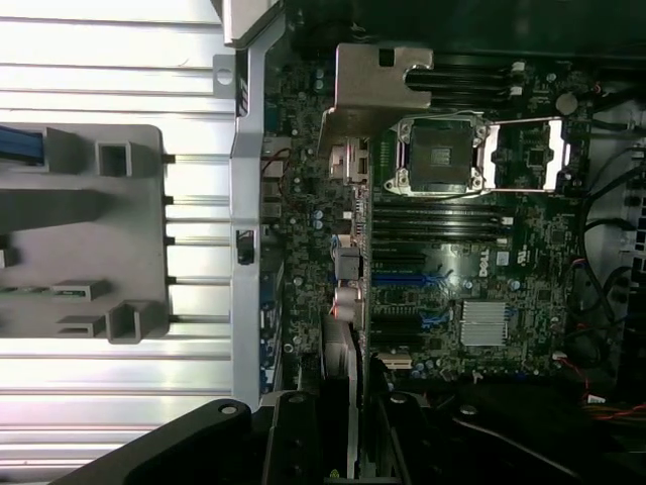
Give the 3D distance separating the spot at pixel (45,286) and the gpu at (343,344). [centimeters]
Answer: Approximately 37.4 cm.
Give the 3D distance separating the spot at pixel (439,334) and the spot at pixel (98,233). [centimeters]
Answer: Approximately 34.7 cm.
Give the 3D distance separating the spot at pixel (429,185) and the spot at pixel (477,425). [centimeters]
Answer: Approximately 30.0 cm.
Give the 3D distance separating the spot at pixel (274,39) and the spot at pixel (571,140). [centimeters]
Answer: Approximately 30.0 cm.
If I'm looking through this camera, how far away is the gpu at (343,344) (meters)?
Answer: Approximately 0.139 m.
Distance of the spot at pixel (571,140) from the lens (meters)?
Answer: Approximately 0.369 m.
